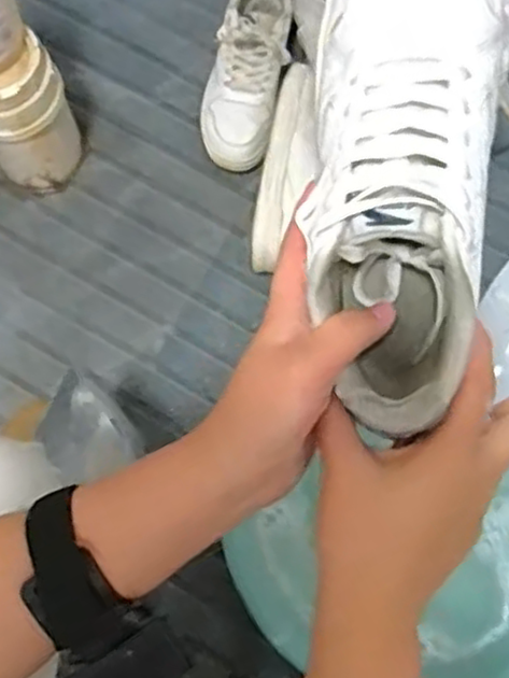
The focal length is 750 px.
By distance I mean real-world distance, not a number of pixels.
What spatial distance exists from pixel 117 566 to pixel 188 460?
0.059 meters

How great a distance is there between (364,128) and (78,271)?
0.643 metres

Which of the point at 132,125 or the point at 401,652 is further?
the point at 132,125

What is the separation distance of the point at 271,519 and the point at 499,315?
1.421 feet

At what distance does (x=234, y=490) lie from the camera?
13.81 inches

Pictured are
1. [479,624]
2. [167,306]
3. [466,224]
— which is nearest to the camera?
[466,224]

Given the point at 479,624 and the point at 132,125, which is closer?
the point at 479,624

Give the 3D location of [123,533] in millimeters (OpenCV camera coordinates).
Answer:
(-61, 90, 344)

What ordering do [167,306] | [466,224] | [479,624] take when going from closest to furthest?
[466,224], [479,624], [167,306]

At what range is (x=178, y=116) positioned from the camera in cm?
95.6

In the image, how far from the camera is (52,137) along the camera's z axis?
2.786 ft

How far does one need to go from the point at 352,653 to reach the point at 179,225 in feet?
2.207

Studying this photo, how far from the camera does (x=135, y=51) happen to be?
0.986 meters

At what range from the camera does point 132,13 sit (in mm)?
1025

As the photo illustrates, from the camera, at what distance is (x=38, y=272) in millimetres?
919

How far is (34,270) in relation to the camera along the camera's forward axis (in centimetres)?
92.0

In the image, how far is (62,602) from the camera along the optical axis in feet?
1.145

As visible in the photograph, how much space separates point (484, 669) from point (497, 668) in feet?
0.047

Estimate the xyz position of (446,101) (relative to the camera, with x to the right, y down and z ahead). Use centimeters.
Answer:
(8.2, -10.2, 32.7)

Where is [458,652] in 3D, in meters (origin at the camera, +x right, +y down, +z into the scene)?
(0.207, 0.318, 0.750)

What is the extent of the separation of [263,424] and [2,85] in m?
0.592

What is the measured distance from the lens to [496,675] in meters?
0.705
